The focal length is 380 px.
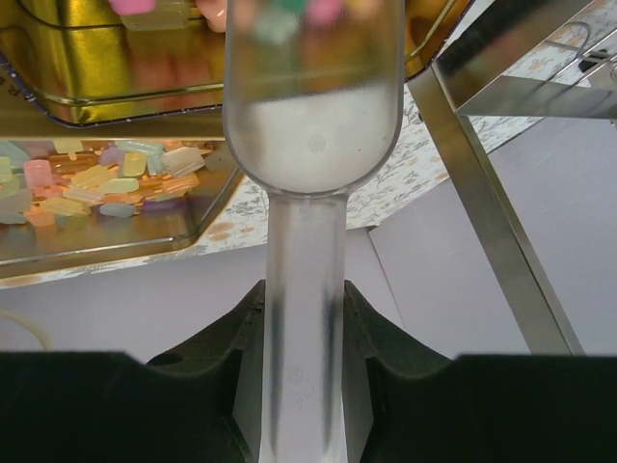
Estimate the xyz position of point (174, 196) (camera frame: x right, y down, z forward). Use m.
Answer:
(-0.117, -0.034, 0.327)

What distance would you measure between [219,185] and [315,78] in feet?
0.62

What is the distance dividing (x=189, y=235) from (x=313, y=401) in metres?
0.25

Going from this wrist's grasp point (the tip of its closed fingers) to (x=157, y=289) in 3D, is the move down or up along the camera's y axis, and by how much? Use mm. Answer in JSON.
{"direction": "down", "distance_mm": 63}

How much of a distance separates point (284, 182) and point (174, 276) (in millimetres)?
543

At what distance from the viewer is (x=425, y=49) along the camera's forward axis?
17.8cm

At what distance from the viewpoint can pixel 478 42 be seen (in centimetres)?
17.3

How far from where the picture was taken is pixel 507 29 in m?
0.16

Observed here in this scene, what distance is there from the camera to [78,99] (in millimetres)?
148

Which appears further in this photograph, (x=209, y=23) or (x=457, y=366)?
(x=209, y=23)

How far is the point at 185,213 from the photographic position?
33.8cm

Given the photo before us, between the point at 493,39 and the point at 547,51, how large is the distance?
0.20 metres

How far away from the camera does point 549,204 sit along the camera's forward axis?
0.53 metres

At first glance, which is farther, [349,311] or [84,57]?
[84,57]

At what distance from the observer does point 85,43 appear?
156 millimetres

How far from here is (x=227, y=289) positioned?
0.63 metres

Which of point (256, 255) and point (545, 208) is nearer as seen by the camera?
point (545, 208)

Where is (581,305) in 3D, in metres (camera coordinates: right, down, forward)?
(0.371, 0.094, 0.508)

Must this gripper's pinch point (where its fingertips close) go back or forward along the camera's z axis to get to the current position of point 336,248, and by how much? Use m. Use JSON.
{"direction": "back", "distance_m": 0.041}

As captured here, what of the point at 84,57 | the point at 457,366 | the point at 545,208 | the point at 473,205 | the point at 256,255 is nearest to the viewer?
the point at 457,366

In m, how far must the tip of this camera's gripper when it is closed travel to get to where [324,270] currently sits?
0.04

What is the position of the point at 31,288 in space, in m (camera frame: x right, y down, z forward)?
(-0.373, 0.071, 0.504)

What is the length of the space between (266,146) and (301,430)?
83mm

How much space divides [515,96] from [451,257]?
47.5 cm

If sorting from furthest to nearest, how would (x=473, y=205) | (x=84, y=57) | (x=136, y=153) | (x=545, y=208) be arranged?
(x=545, y=208) → (x=136, y=153) → (x=473, y=205) → (x=84, y=57)

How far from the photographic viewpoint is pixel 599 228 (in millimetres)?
486

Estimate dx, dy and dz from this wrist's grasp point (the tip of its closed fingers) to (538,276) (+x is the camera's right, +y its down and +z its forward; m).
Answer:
(0.109, 0.000, 0.027)
